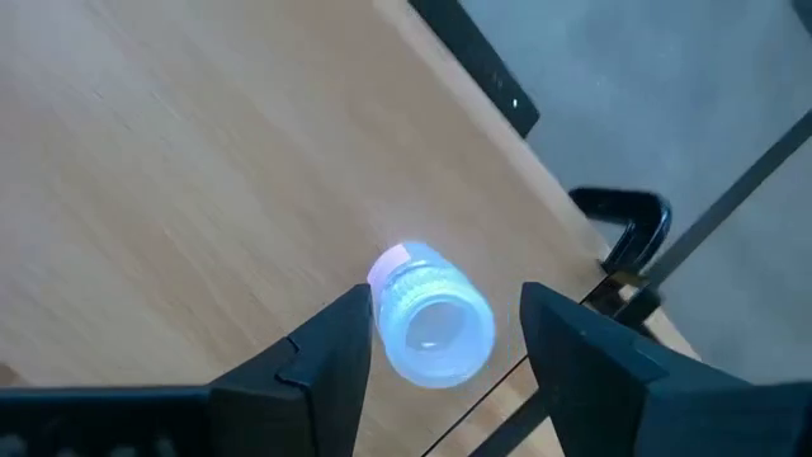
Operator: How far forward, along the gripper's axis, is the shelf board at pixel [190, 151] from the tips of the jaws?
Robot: 2.2 inches
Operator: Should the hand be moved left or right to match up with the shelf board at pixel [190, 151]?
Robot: left
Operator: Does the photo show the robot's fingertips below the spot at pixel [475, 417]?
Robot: no
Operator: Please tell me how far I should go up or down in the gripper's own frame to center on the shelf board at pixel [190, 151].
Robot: up: 1.1 inches
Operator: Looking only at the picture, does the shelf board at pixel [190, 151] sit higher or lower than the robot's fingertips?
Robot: higher
